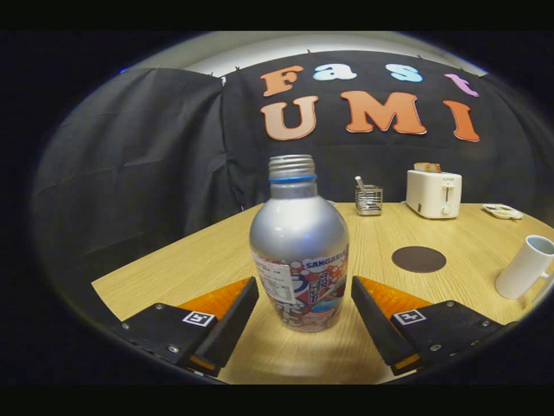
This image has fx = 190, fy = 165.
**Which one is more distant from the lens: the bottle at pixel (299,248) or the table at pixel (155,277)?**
That would be the table.

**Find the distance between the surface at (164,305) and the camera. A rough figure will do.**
It's roughly 8 centimetres from the lens.

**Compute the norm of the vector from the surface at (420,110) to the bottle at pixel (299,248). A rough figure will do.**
96 centimetres

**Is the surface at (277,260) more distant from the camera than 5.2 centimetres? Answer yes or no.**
yes

